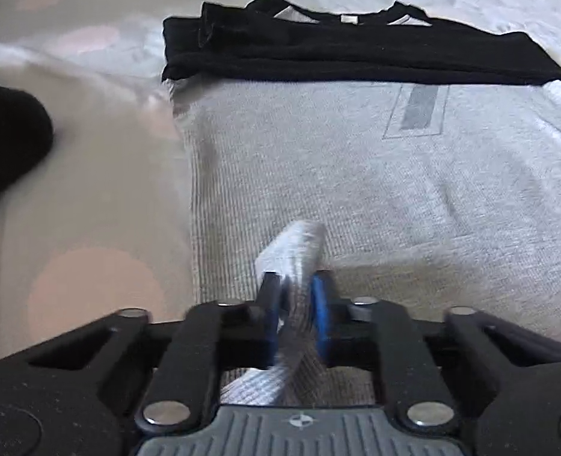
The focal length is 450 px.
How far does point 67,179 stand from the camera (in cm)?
25.7

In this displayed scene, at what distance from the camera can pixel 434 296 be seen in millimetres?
200

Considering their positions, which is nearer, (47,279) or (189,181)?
(47,279)

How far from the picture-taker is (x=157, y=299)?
201 millimetres

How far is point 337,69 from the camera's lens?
34.7cm

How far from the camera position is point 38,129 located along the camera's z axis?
0.897 feet

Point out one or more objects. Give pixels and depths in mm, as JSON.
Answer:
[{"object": "grey ribbed knit garment", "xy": [448, 188], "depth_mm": 254}, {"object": "white pink-dotted bedsheet", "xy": [87, 62], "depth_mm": 362}]

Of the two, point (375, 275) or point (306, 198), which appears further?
point (306, 198)

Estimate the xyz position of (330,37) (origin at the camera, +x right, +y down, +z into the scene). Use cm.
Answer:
(4.7, -18.0, 39.5)

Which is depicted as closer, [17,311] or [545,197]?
[17,311]

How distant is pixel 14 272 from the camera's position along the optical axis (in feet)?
0.674

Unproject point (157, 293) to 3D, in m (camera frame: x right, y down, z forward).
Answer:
(-0.058, 0.031, 0.204)

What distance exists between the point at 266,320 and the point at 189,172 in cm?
17.3

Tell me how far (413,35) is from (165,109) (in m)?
0.269

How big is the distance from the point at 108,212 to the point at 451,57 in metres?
0.334

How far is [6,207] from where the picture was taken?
0.238 meters

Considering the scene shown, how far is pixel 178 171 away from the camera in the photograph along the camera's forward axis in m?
0.264

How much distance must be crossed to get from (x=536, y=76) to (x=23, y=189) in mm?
452
